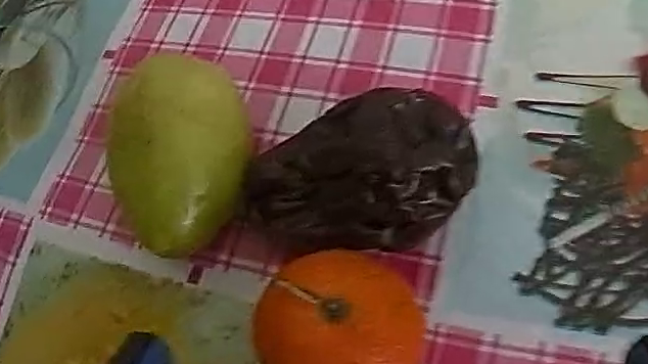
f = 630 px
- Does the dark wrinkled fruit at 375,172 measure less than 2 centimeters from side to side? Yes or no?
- No
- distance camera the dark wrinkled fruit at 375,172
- Approx. 13.4 centimeters
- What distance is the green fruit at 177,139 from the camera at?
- Approx. 13.9 centimeters
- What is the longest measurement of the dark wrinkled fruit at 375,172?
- Approx. 5.1 centimeters
